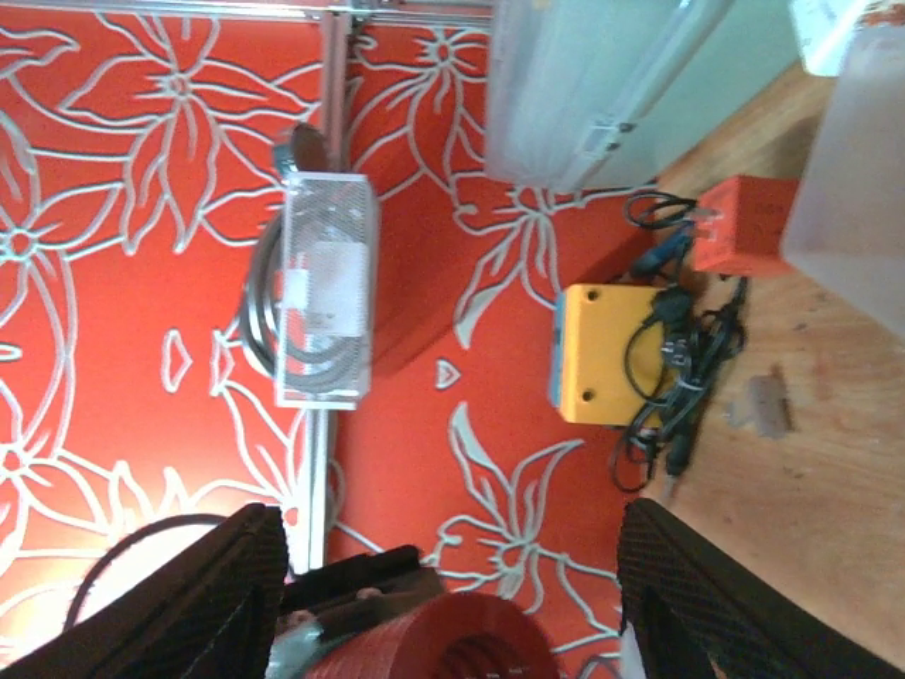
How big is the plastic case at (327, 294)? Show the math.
Real size ≈ 24.6 cm
Opposite edges: (321, 406), (334, 174)
Size in pixels = sqrt((334 - 321)^2 + (406 - 174)^2) = 232 px
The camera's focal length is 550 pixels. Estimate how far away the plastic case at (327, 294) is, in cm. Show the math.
Depth = focal length * real size / size in pixels = 550 * 24.6 / 232 = 58.3 cm
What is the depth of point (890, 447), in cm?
30.3
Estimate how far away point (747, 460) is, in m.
0.446
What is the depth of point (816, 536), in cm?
35.8
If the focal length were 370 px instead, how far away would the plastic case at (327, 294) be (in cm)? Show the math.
Depth = focal length * real size / size in pixels = 370 * 24.6 / 232 = 39.2 cm
